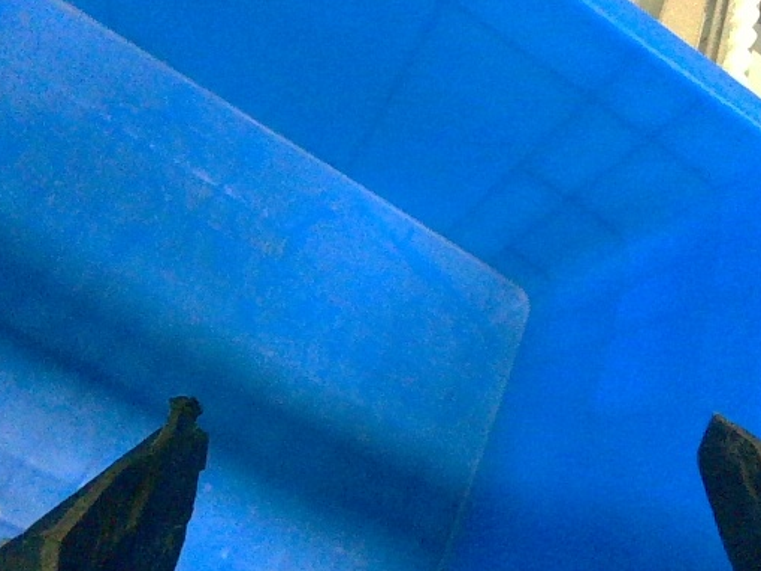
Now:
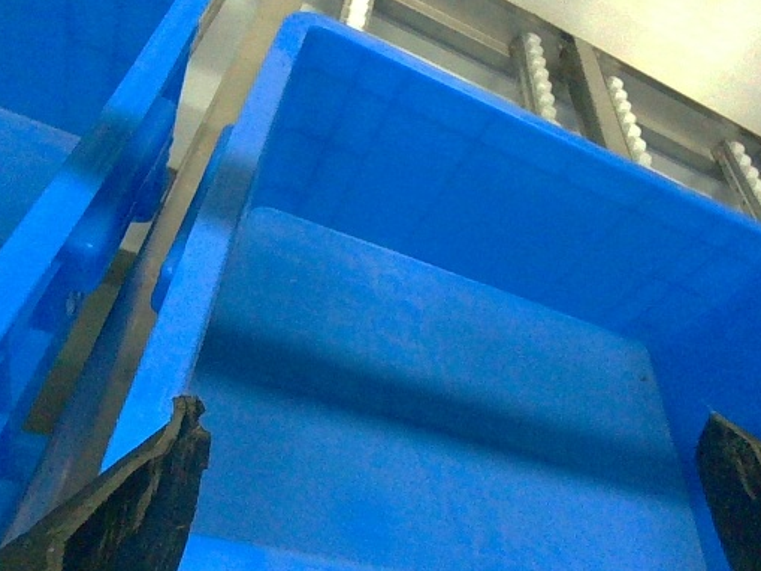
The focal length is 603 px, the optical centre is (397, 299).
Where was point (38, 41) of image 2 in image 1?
[480, 162]
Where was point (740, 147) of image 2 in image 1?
out of view
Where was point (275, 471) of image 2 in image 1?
out of view
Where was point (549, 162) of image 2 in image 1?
out of view
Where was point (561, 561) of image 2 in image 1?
out of view
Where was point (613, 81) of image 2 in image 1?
out of view
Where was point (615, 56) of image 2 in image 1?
out of view
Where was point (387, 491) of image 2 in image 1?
out of view
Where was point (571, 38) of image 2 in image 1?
out of view
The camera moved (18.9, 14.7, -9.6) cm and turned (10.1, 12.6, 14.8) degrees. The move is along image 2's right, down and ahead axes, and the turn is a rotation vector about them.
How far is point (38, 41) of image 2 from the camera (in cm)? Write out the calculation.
In image 1: (480, 162)
Lens distortion: small
Corrected for the turn = (480, 162) rotated by (-10.1, -12.6, -14.8) degrees = (324, 271)
Parallax in x = 324 - 38 = 286 px
Pixels from centre = 324 - 397 = -73 px
Depth = (focal length · move right - pixels from centre · move ahead) / parallax = (603 · 18.9 - (-73) · (-9.6)) / 286 = (11396.7 - 700.8) / 286 = 10695.9 / 286 = 37.4 cm
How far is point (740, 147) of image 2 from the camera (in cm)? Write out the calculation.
In image 1: out of view, so can't triangulate
Estimated depth ≈ 104.3 cm
